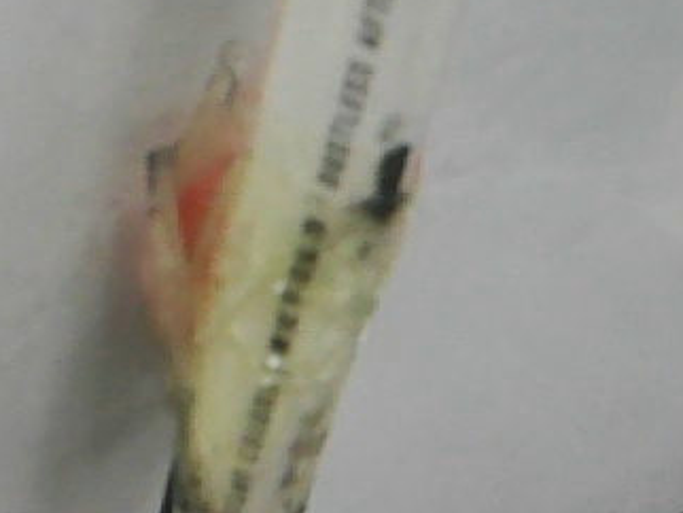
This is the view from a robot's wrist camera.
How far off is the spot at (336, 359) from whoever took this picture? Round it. I'd say 10cm.
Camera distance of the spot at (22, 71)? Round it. Roughly 9cm.
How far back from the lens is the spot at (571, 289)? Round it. The depth is 15cm.
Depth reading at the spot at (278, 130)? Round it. Roughly 9cm.
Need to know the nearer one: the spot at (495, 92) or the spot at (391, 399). That's the spot at (495, 92).
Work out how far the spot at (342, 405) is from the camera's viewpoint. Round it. Its depth is about 14cm.
